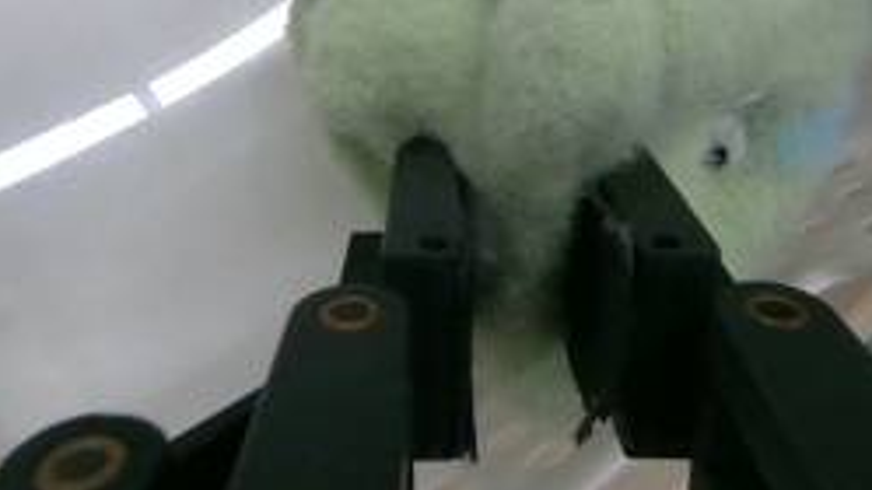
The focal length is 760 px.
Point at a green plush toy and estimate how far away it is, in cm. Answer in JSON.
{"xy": [565, 8], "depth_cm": 8.2}
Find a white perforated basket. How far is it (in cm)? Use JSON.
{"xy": [40, 204], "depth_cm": 14.2}
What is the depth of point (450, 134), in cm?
9.2
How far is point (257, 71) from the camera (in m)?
0.16
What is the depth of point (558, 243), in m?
0.09
